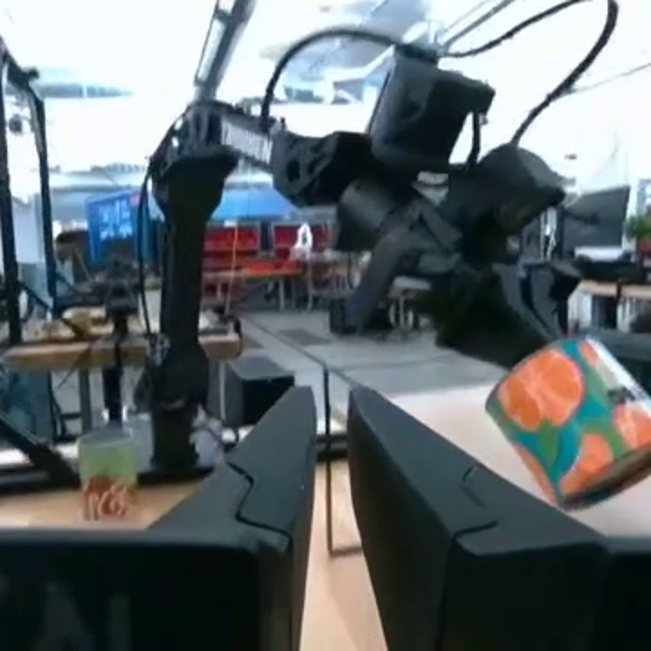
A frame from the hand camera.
- For a two-finger grasp, how wide is the carrot can near (586, 427) in cm? Round it. Answer in JSON.
- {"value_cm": 6}
- Along the viewing direction, how far away is the carrot can near (586, 427) in cm? Round it. Answer in JSON.
- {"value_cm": 25}
